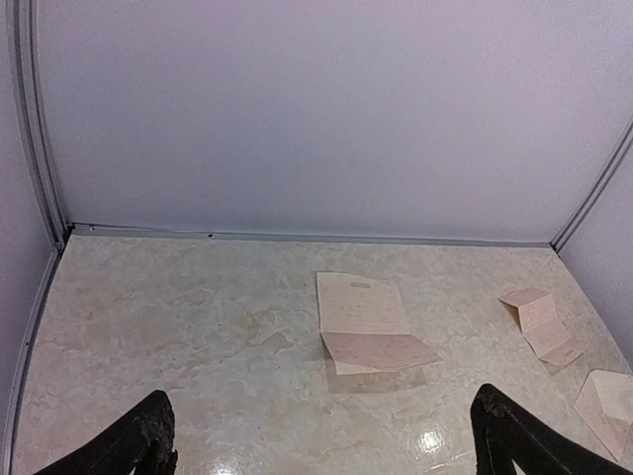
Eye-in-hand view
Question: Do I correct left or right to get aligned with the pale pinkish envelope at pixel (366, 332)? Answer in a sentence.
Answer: The pale pinkish envelope at pixel (366, 332) lies to the gripper's right.

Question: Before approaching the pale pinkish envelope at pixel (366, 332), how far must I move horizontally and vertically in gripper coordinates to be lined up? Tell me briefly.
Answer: It's 7.1 centimetres to the right and 24.8 centimetres down.

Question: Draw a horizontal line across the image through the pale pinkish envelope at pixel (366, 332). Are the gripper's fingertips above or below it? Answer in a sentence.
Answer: In the image, the gripper's fingertips are below the pale pinkish envelope at pixel (366, 332).

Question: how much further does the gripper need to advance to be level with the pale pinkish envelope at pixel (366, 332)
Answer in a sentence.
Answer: The along-axis distance from the fingertips to the pale pinkish envelope at pixel (366, 332) works out to 31.6 centimetres.

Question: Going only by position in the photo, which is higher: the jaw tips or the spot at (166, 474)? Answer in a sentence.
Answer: The jaw tips are higher in the photo.

